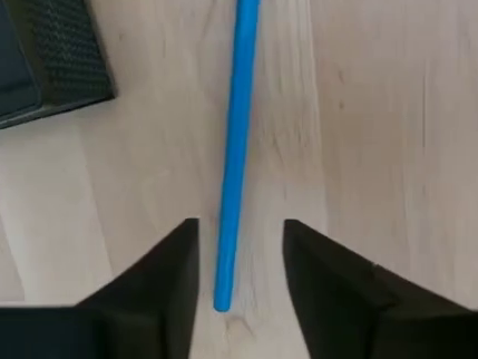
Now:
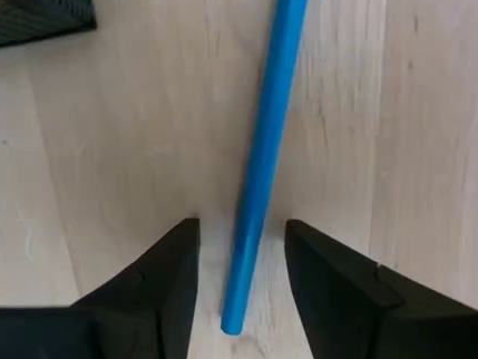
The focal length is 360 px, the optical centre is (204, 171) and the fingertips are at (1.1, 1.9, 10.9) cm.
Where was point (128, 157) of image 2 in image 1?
[142, 180]
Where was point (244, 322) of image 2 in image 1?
[231, 301]
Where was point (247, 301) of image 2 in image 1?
[233, 283]
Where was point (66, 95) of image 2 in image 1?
[100, 141]
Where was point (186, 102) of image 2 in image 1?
[177, 140]
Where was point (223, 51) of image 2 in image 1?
[198, 106]
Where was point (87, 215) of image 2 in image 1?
[118, 222]
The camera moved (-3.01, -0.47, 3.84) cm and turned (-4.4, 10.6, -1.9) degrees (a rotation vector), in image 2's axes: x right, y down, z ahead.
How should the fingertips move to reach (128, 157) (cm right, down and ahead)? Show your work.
Match in image 1: (142, 180)
Lens distortion: small
Corrected for the turn = (142, 180) rotated by (4.4, -10.6, 1.9) degrees = (70, 149)
Shift in x = 70 − 128 = -58 px
Pixels from centre = 70 − 204 = -134 px
Depth = (focal length × move right − pixels from centre × move ahead) / shift = (360 × (-3.01) − (-134) × 3.84) / (-58) = (-1083.6 − (-514.56)) / (-58) = -569.04 / (-58) = 9.8 cm
Right of the camera = (x − centre x) × depth / focal length = (128 − 204) × 9.8 / 360 = -2.1 cm
Down from the camera = (y − centre y) × depth / focal length = (157 − 171) × 9.8 / 360 = -0.4 cm
From the fingertips = (right, down, depth) − fingertips = (-2.1, -0.4, 9.8) − (1.1, 1.9, 10.9) = (-3.2, -2.3, -1.1) cm
Would closing now pinch that exact spot? no
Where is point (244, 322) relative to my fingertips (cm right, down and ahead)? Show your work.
Match in image 1: (231, 301)
Lens distortion: small
Corrected for the turn = (231, 301) rotated by (4.4, -10.6, 1.9) degrees = (161, 271)
Shift in x = 161 − 244 = -83 px
Pixels from centre = 161 − 204 = -43 px
Depth = (focal length × move right − pixels from centre × move ahead) / shift = (360 × (-3.01) − (-43) × 3.84) / (-83) = (-1083.6 − (-165.12)) / (-83) = -918.48 / (-83) = 11.1 cm
Right of the camera = (x − centre x) × depth / focal length = (244 − 204) × 11.1 / 360 = 1.2 cm
Down from the camera = (y − centre y) × depth / focal length = (322 − 171) × 11.1 / 360 = 4.7 cm
From the fingertips = (right, down, depth) − fingertips = (1.2, 4.7, 11.1) − (1.1, 1.9, 10.9) = (0.1, 2.8, 0.2) cm
Would closing now pinch that exact spot? no
